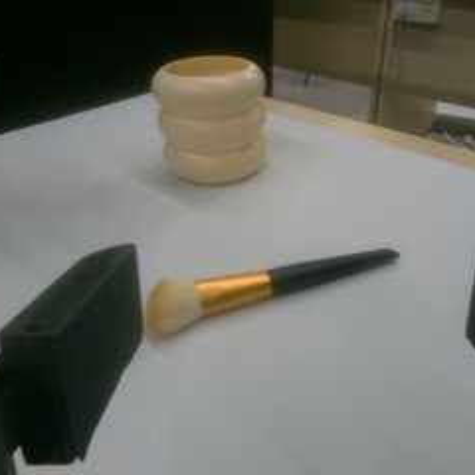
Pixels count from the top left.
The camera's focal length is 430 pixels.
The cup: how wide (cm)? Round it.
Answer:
10 cm
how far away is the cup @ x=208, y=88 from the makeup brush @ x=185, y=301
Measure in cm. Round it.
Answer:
19 cm
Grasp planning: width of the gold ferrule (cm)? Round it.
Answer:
2 cm
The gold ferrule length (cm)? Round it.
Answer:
4 cm
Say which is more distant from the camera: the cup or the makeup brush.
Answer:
the cup
